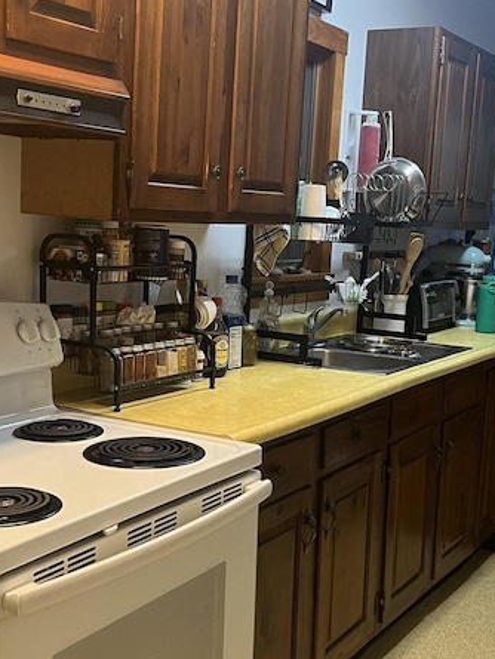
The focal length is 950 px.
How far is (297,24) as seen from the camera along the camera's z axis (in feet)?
8.92

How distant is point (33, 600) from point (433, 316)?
2881mm

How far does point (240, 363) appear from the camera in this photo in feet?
9.59

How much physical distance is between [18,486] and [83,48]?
35.9 inches

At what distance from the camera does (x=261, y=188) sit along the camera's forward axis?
2655mm

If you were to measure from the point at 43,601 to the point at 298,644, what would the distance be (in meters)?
1.15

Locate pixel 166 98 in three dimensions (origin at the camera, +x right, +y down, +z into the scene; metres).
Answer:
(-0.19, -0.54, 2.23)

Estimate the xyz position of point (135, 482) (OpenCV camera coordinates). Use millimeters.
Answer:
(-204, 279, 1721)

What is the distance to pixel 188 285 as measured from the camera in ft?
8.68

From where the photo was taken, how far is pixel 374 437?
2.72 metres

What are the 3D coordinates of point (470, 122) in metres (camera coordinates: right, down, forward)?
(0.97, -0.90, 4.17)

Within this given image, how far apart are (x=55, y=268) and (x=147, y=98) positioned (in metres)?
0.46

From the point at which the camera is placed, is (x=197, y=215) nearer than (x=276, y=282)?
Yes

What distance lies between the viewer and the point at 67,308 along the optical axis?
2.31 m

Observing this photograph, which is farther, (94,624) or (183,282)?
(183,282)

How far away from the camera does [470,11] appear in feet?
16.3

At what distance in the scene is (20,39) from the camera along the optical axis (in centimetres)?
183

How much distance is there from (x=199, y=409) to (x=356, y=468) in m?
0.55

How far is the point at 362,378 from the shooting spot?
2808 millimetres

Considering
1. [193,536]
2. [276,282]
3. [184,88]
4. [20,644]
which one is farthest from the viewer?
[276,282]

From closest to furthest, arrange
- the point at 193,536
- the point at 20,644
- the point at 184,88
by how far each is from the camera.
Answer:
1. the point at 20,644
2. the point at 193,536
3. the point at 184,88

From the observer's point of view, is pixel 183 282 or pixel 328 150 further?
pixel 328 150

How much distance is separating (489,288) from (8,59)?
2.77m
